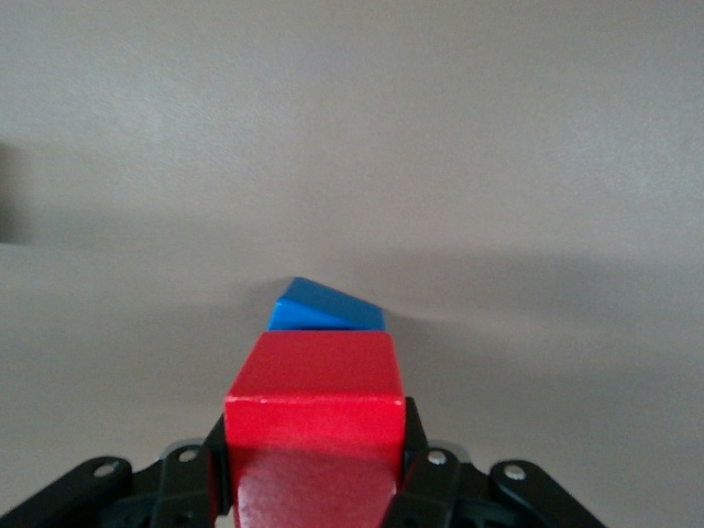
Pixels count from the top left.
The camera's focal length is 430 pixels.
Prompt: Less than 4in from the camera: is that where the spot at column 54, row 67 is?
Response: No.

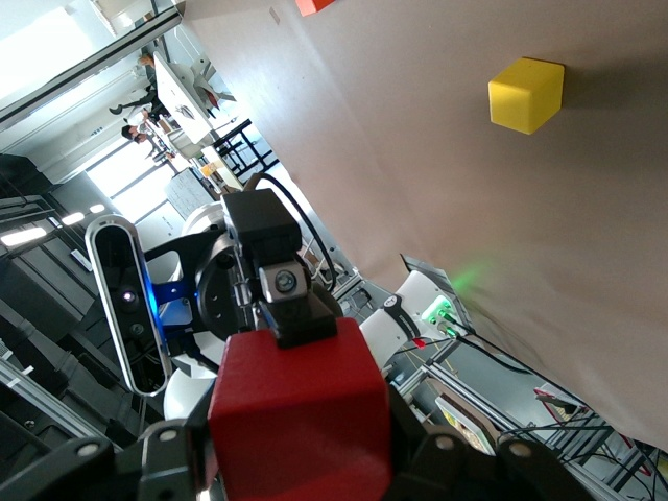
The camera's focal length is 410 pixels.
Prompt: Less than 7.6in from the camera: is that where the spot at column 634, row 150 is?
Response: No.

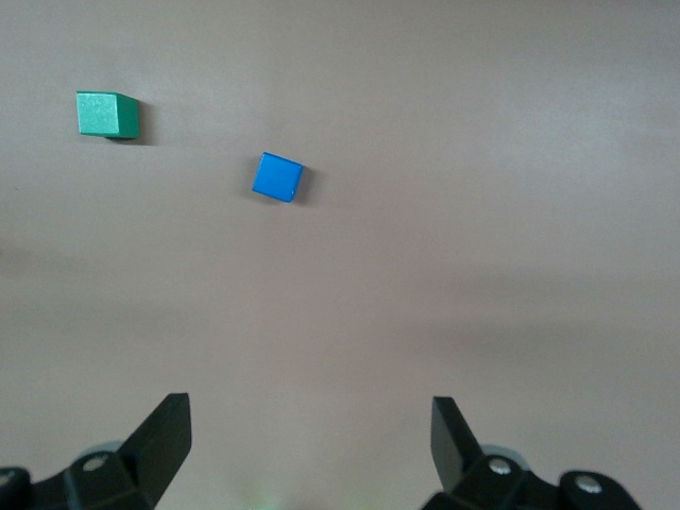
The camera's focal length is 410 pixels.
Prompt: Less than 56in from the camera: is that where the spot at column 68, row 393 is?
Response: Yes.

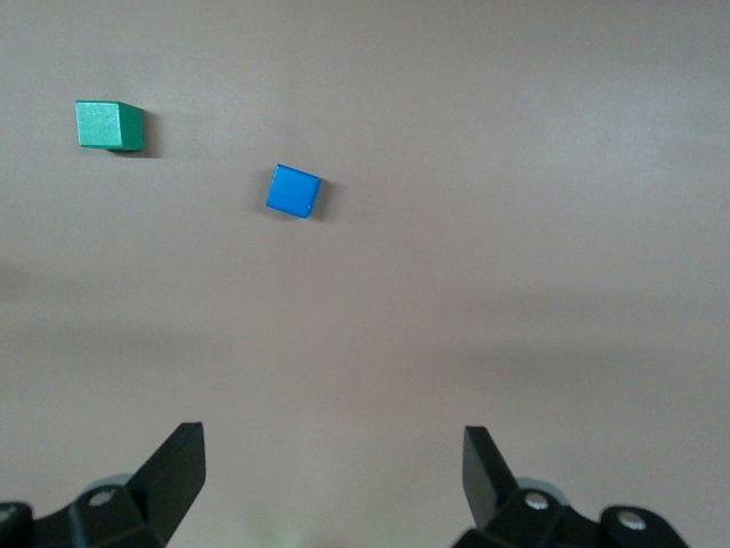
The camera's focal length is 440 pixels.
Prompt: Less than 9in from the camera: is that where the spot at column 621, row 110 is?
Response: No.

